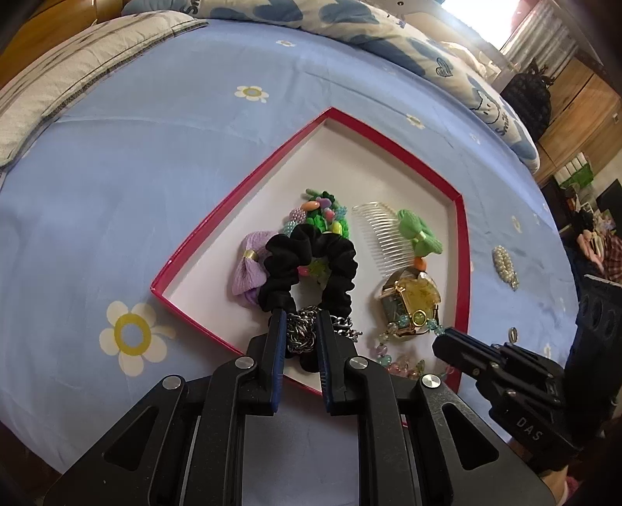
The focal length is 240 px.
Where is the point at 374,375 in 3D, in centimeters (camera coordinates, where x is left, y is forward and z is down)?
(-2.5, 7.0, 3.9)

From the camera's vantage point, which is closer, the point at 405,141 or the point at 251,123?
the point at 251,123

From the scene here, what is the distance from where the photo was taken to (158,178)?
0.170 meters

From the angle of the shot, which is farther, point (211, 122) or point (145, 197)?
point (211, 122)

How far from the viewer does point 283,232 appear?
178 mm

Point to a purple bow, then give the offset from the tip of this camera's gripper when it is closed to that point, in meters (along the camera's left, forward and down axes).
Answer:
[250, 267], offset (0.029, 0.009, -0.028)

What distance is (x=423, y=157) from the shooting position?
12.73 inches

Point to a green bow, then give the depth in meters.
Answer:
[420, 233], 0.185 meters

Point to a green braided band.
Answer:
(323,215)

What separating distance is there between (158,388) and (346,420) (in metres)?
0.121

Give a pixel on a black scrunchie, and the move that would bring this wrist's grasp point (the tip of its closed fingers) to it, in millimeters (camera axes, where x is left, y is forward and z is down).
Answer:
(311,249), offset (-7, 13, -39)

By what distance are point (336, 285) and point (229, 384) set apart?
0.300 ft

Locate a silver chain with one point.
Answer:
(299, 337)

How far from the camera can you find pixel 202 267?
149 mm

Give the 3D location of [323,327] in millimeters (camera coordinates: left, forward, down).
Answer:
(-10, 102, 32)

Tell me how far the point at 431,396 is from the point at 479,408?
8.22 inches

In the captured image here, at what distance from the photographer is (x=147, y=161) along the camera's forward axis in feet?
0.568

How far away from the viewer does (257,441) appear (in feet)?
0.358

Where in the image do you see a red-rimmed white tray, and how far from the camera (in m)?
[241, 194], 0.165 m

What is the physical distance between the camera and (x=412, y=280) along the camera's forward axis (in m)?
0.172

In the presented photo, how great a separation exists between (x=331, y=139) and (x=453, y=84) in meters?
0.786

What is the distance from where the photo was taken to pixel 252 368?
0.074m

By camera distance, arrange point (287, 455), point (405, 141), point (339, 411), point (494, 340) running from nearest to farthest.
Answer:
point (339, 411)
point (287, 455)
point (494, 340)
point (405, 141)
